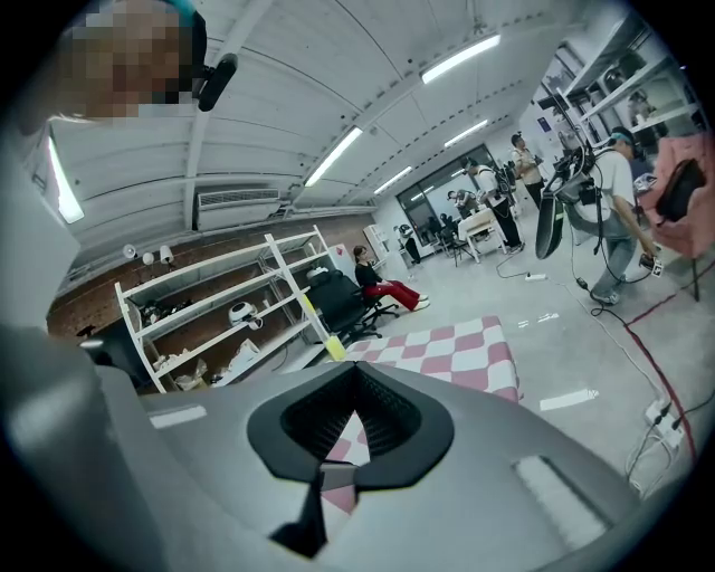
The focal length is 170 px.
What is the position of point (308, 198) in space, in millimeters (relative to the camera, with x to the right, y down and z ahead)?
(-1154, -1861, 3591)

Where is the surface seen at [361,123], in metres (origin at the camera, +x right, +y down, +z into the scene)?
(0.036, -2.202, 1.881)

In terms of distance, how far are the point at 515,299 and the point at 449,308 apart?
29.10 inches

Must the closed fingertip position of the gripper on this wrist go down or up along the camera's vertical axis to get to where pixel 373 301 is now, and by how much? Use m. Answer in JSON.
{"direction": "down", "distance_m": 0.261}

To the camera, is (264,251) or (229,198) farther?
(264,251)

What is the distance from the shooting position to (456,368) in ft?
1.141

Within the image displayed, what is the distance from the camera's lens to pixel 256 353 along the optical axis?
1713 millimetres

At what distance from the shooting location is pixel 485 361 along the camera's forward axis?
1.020 ft

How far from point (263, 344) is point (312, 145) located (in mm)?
3074

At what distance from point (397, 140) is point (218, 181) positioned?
334.4cm

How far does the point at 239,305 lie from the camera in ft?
5.958

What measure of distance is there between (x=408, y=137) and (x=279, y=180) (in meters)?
2.801

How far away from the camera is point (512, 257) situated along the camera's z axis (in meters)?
1.992

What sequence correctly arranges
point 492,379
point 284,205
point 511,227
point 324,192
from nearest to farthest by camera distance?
point 492,379
point 511,227
point 284,205
point 324,192

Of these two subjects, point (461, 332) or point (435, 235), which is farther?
point (435, 235)

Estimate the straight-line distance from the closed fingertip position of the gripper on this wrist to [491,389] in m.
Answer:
0.339

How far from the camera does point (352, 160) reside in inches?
117.22

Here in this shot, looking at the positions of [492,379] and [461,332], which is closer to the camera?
[492,379]

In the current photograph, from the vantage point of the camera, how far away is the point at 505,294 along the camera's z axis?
4.673ft

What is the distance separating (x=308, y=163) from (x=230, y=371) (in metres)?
3.206

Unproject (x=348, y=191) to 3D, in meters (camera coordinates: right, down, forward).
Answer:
(-0.298, -2.395, 4.314)

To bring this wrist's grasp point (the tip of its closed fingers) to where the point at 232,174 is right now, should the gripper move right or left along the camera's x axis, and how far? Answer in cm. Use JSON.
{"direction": "left", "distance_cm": 158.7}

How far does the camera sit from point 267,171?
2123mm

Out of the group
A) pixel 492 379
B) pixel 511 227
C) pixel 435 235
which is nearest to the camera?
pixel 492 379

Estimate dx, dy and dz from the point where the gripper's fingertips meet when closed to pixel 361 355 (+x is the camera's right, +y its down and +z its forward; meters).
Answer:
(0.017, 0.260, 0.540)

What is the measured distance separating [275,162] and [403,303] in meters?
2.781

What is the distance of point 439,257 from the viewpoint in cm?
461.8
